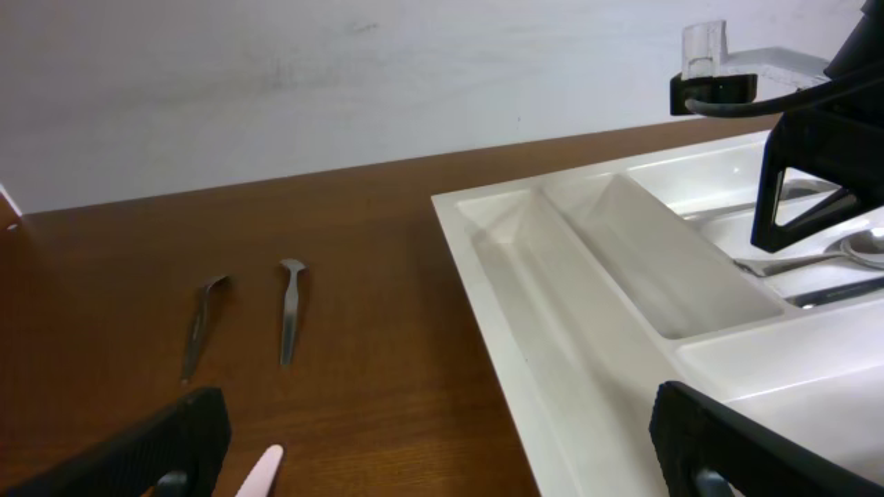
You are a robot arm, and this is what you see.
If every pixel's x is replaced by the image width minus x, which side of the spoon near (858, 247) does the metal utensil near (296, 267) land on, left or right? right
Are both of these false from the camera's view: 'the spoon near (858, 247) is right of the gripper' and 'the gripper is left of the spoon near (858, 247)'? no
If the gripper and the metal utensil near (296, 267) were listed in the camera's left-to-right order, would the metal utensil near (296, 267) come last? no
